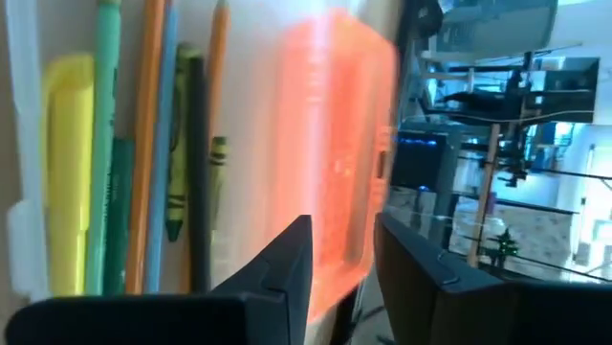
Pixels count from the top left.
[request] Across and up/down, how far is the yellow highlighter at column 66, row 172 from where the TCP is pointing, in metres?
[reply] left 0.095 meters / up 0.019 meters
